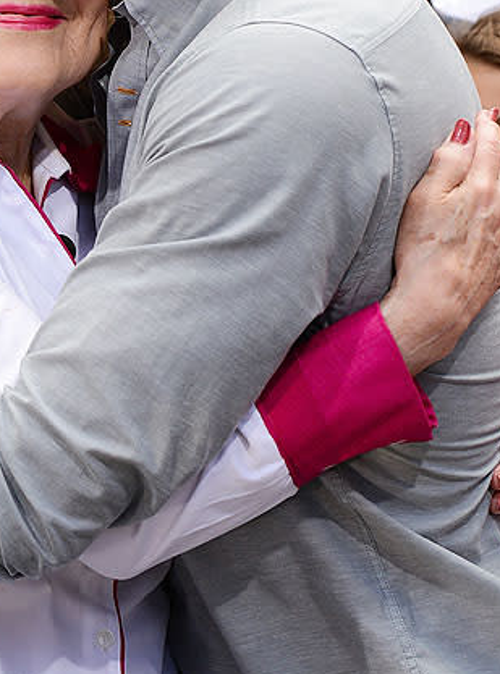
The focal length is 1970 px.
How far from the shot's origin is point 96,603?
2.20 metres

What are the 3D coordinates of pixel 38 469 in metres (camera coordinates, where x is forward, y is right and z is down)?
(1.89, -0.20, 0.13)

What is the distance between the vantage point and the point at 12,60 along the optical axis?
226cm

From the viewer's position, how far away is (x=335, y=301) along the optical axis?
212 centimetres

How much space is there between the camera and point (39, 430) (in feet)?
6.19

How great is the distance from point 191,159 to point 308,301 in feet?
0.61

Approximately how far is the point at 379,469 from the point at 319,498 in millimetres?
74

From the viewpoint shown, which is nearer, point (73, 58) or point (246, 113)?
point (246, 113)

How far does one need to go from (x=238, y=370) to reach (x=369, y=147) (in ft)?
0.87

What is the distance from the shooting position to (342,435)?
2.04m

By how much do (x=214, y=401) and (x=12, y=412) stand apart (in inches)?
7.8

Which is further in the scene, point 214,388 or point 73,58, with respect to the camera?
point 73,58

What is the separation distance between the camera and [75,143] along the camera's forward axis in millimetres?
2530

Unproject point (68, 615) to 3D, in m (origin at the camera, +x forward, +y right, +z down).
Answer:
(2.19, -0.20, 0.31)

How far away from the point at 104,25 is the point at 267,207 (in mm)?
562

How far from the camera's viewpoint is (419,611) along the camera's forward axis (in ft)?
7.05

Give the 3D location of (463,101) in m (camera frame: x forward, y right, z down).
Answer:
(2.15, 0.23, -0.26)

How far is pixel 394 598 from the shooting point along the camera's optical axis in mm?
2143

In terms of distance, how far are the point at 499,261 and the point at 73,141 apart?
2.12ft

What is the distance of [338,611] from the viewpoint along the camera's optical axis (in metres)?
2.15
